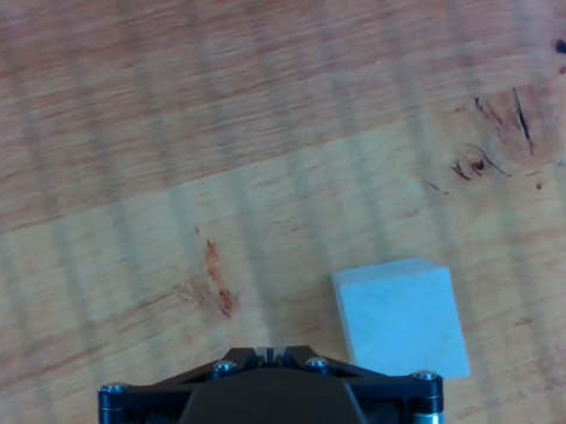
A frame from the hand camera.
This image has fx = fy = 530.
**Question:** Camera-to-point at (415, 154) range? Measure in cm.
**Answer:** 34.4 cm

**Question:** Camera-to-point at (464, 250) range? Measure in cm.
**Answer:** 34.3 cm

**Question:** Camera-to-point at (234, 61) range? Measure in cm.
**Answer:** 34.5 cm

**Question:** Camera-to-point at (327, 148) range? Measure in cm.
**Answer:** 34.5 cm

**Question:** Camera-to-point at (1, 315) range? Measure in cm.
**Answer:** 35.0 cm

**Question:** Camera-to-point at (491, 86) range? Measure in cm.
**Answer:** 34.2 cm

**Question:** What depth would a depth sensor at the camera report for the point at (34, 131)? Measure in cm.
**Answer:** 34.8 cm

